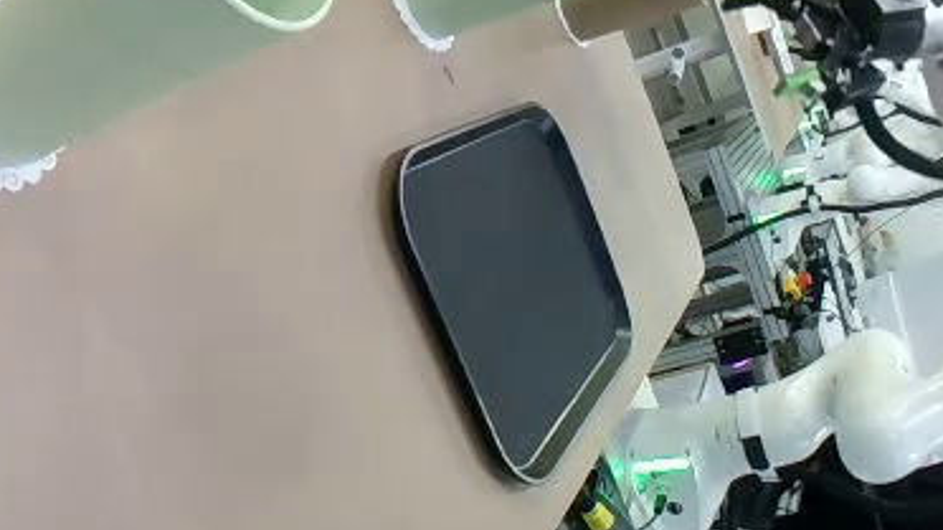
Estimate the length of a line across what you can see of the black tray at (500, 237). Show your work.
True size ≈ 27.2 cm
Edges: (459, 132), (577, 426)
Size in pixels = √((577 - 459)² + (426 - 132)²) = 317 px
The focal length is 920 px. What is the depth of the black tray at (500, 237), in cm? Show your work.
Depth = focal length × true size / size in pixels = 920 × 27.2 / 317 = 78.9 cm
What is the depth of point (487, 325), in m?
0.700
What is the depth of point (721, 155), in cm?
273.3
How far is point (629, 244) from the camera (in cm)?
110.7
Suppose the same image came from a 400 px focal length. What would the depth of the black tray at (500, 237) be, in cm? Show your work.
Depth = focal length × true size / size in pixels = 400 × 27.2 / 317 = 34.3 cm
